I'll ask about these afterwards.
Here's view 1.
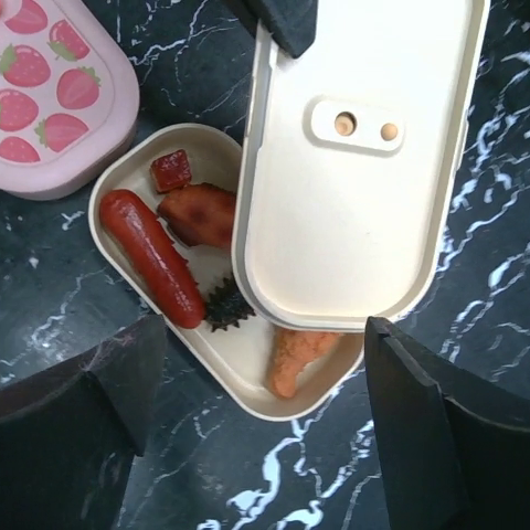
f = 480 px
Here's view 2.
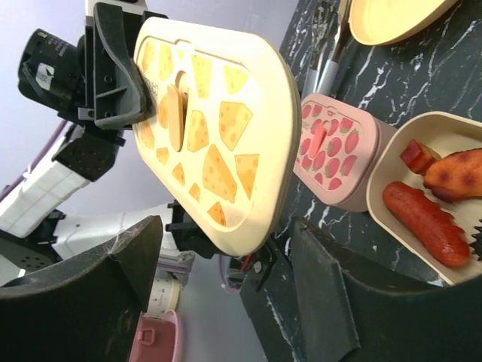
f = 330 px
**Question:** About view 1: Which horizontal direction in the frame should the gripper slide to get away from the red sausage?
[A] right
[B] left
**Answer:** [A]

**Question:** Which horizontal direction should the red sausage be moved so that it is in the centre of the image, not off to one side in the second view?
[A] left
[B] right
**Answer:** [A]

